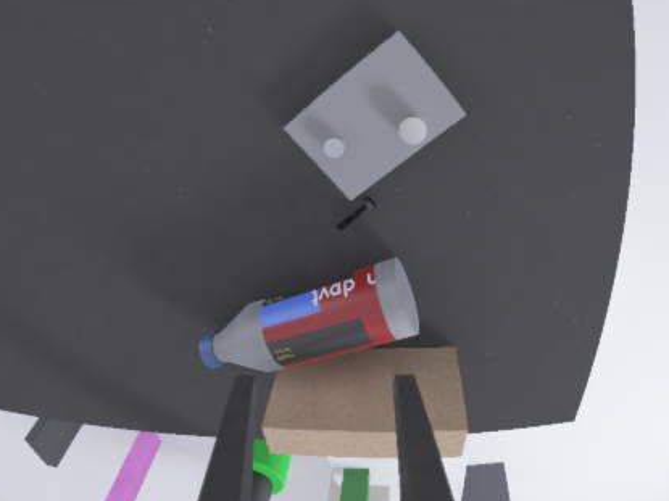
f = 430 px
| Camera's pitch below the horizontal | 61° |
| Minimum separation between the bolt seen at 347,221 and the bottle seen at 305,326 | 30 mm |
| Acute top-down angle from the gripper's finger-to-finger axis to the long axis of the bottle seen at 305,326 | 24° |
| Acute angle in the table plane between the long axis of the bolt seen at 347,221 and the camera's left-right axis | 44° |
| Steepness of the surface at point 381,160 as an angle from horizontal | 0° |
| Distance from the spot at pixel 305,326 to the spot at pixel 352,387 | 73 mm |
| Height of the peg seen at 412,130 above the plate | 13 mm |
